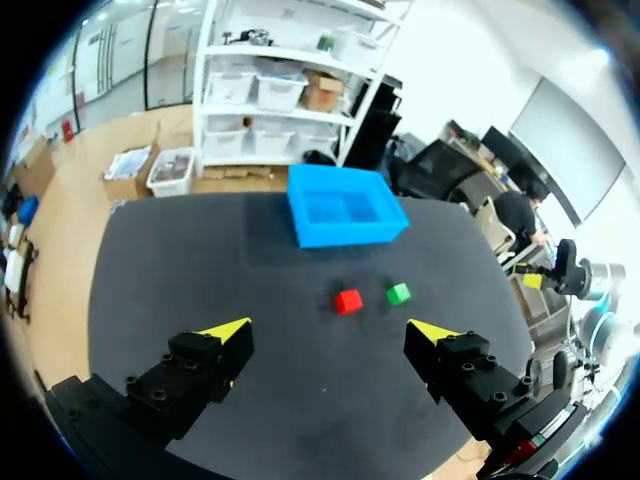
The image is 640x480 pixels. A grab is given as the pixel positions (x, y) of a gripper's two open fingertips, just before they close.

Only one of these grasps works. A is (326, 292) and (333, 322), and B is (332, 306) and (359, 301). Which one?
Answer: B

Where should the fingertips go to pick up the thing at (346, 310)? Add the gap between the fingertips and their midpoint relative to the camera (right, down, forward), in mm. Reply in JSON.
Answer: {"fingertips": [[329, 291], [361, 316]], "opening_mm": 68, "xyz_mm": [27, 99, 339]}

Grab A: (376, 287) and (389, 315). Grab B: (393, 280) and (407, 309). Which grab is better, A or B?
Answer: B

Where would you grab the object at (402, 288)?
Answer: [[383, 282], [402, 312]]

